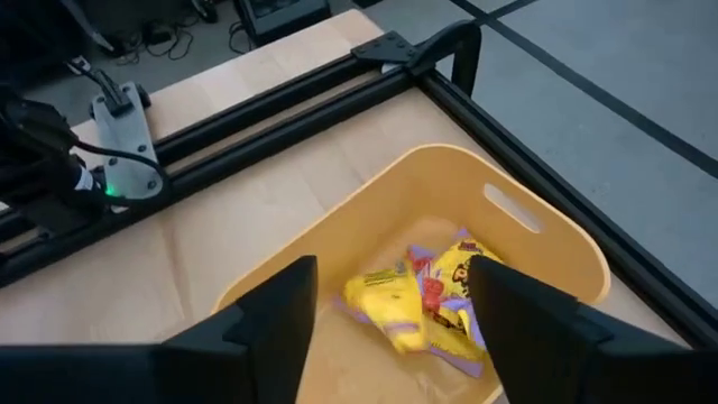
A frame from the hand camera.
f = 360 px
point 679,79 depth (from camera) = 60.2 inches
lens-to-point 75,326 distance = 11.6 inches
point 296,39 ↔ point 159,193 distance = 10.9 inches
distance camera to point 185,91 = 17.7 inches
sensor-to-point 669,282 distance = 9.4 inches
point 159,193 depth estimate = 13.1 inches
